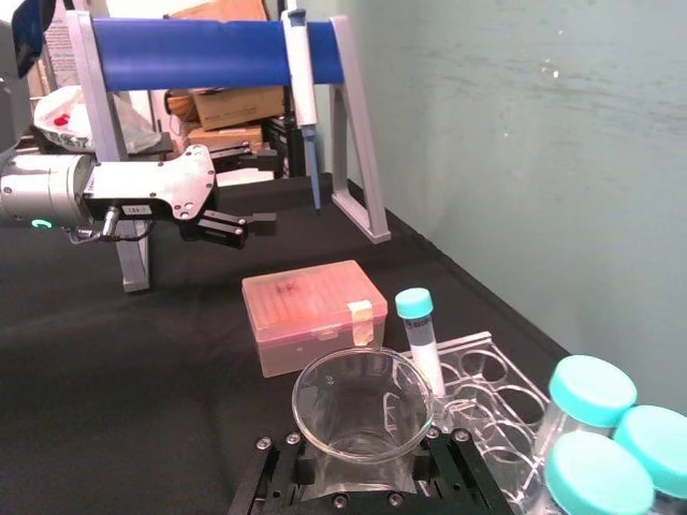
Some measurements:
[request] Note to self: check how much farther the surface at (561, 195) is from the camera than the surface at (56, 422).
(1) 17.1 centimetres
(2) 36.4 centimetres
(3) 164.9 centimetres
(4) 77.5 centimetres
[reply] (2) 36.4 centimetres
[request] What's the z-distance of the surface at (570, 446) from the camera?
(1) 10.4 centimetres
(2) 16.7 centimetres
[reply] (2) 16.7 centimetres
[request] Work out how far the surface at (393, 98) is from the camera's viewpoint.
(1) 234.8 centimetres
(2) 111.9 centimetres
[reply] (2) 111.9 centimetres
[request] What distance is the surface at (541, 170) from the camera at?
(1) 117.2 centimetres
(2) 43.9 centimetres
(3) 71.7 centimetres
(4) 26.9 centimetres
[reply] (3) 71.7 centimetres
